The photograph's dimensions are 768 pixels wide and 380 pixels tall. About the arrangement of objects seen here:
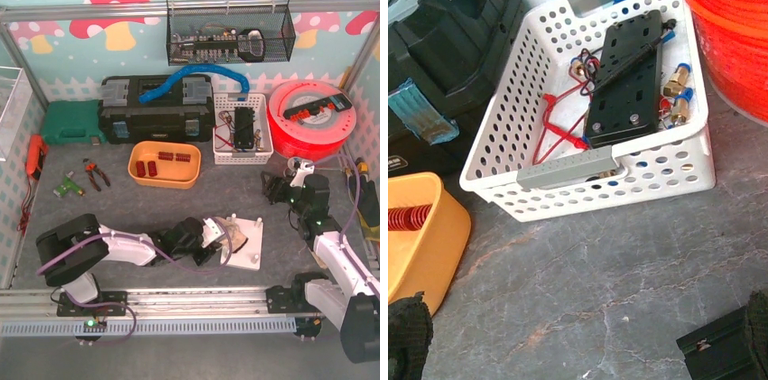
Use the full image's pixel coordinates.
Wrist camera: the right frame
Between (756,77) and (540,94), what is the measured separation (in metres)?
0.259

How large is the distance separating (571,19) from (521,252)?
0.304 m

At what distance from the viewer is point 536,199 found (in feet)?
1.015

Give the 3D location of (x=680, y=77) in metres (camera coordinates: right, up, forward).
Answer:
(0.103, 0.113, 0.351)

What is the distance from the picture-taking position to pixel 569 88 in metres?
0.448

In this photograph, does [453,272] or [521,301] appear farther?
[453,272]

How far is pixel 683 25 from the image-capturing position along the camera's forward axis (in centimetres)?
41.6

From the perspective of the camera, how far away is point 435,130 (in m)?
0.376

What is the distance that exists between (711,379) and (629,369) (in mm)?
60

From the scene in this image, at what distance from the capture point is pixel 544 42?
0.474 metres

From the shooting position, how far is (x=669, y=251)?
266mm

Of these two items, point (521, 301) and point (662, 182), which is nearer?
point (662, 182)

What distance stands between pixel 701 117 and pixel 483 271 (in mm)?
244

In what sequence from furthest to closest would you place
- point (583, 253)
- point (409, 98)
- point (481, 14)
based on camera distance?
point (481, 14) → point (409, 98) → point (583, 253)

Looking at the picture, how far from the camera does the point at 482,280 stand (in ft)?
1.104

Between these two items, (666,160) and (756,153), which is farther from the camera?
(756,153)

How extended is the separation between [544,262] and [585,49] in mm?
285

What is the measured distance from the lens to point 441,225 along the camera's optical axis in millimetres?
339

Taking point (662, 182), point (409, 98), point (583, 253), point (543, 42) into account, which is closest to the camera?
point (662, 182)

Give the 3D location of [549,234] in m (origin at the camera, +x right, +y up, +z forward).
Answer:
(-0.027, -0.042, 0.331)

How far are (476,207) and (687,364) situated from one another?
0.286 meters

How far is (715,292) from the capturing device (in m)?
0.234

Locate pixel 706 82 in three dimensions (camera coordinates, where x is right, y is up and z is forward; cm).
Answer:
(12.7, 10.6, 34.7)
